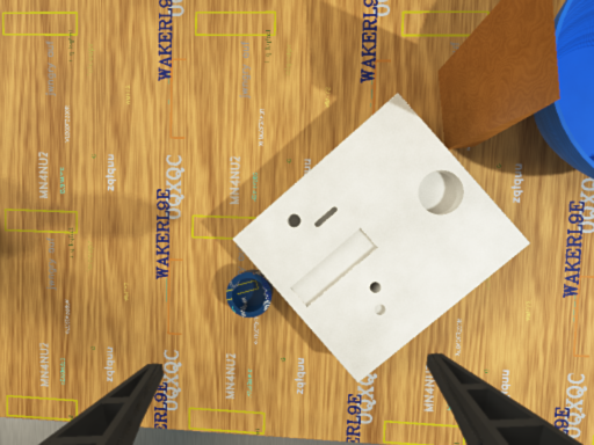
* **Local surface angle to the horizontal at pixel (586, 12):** 61°
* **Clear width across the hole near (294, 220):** 1.0 centimeters
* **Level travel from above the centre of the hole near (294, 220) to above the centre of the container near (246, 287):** 7.5 centimeters
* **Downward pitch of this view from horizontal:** 86°
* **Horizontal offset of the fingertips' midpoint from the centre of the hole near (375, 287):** 5.1 centimeters
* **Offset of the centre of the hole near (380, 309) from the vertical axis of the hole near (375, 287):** 1.7 centimeters
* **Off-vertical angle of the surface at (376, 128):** 90°
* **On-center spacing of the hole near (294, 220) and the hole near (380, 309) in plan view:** 9.2 centimeters
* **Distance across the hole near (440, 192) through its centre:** 3.3 centimeters
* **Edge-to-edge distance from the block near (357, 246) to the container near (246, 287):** 0.8 centimeters
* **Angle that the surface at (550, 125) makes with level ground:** 72°
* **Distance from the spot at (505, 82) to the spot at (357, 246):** 13.6 centimeters
